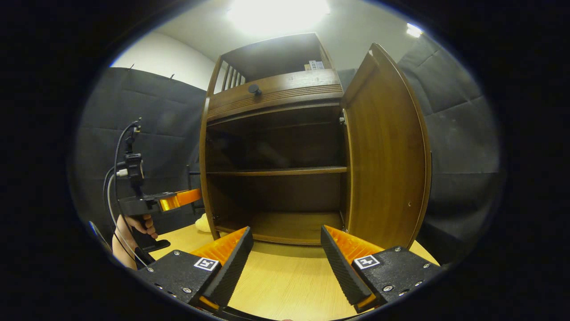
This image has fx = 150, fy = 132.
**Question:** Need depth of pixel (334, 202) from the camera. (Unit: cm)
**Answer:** 74.4 centimeters.

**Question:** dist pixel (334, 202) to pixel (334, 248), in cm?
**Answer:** About 70.7 centimeters apart.

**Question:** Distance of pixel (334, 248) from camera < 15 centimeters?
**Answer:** yep

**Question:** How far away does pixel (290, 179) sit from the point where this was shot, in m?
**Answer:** Pixel (290, 179) sits about 0.789 meters away.

